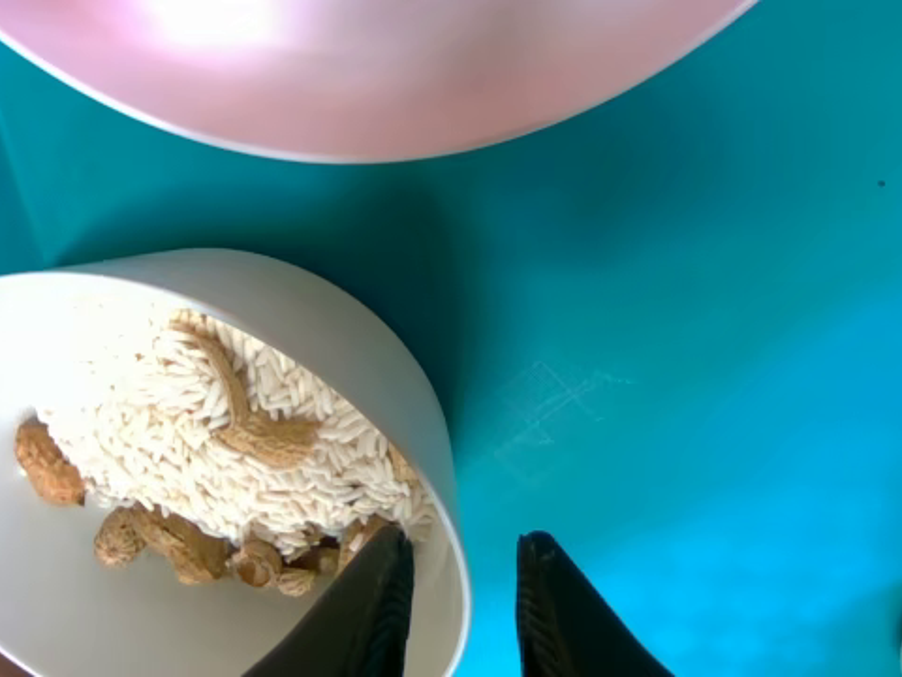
If the left and right halves of the photo were swapped, would the part of the white bowl seen at x=81, y=619 end up in the right half? Answer: Yes
On a centred gripper, which side is a bumper pad against the white bowl seen at x=81, y=619 least needed, right or left? Answer: Right
